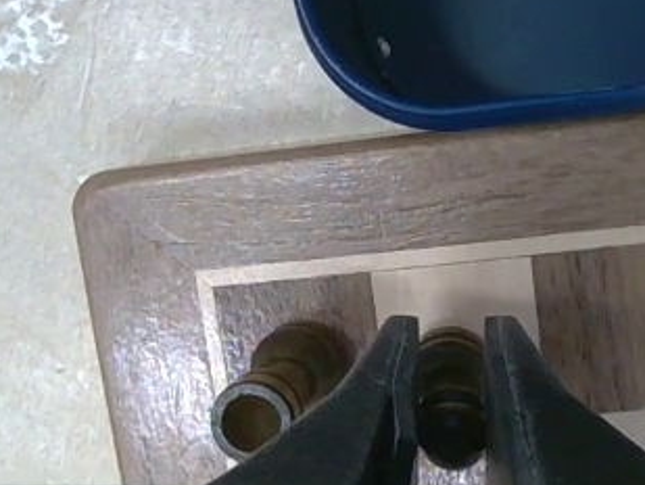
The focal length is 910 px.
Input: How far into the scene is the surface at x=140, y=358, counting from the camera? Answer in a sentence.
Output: The camera is separated from the surface at x=140, y=358 by 18.0 cm.
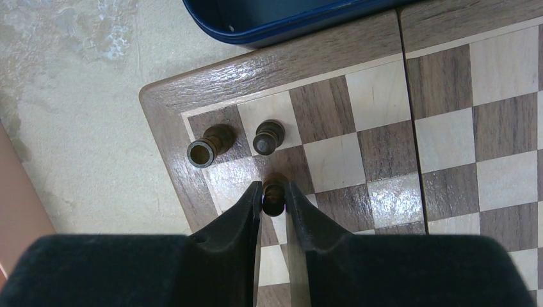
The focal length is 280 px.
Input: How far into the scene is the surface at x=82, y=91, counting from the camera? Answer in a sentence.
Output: The camera is separated from the surface at x=82, y=91 by 18.5 cm.
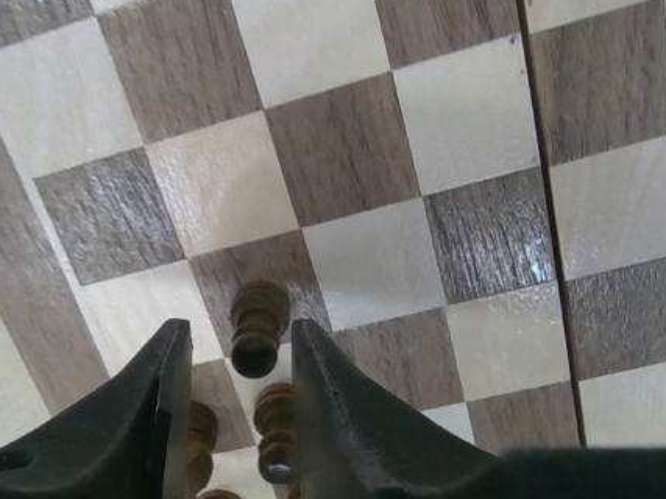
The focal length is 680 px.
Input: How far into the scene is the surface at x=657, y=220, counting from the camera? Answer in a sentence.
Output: The camera is separated from the surface at x=657, y=220 by 17.2 cm.
